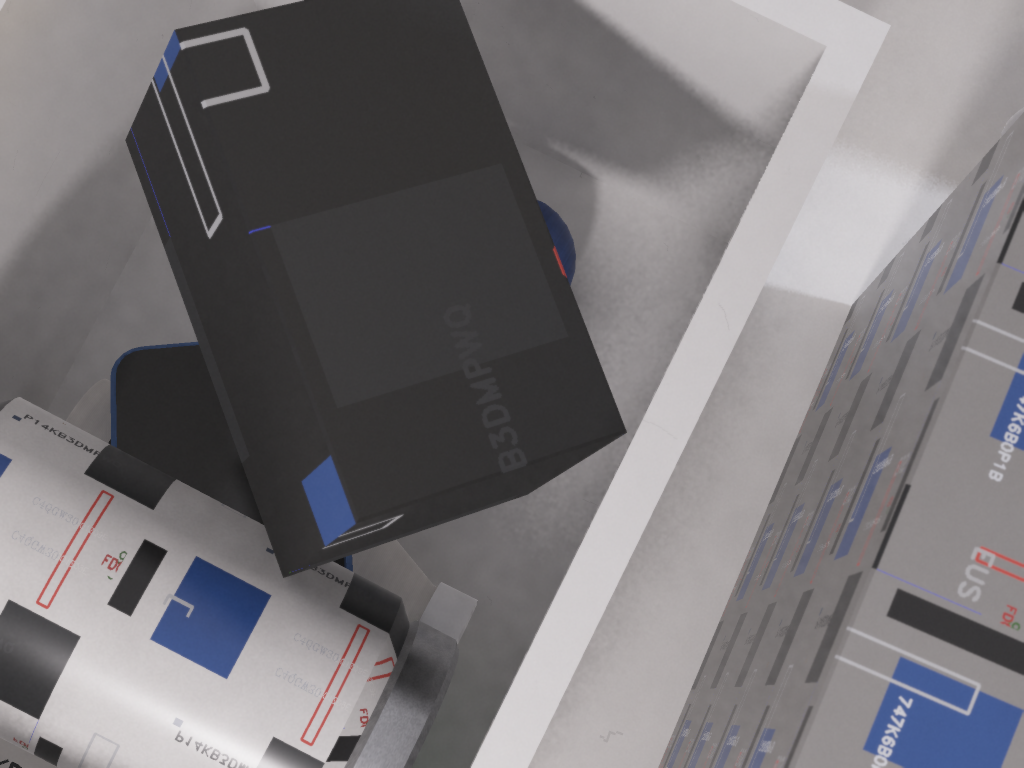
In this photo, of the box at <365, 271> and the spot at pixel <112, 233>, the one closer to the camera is the box at <365, 271>.
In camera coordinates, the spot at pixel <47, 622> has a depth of 516mm.
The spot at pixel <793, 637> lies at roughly 484mm from the camera.
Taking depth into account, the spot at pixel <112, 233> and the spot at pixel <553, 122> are 145mm apart.
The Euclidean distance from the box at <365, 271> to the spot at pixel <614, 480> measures 75mm.
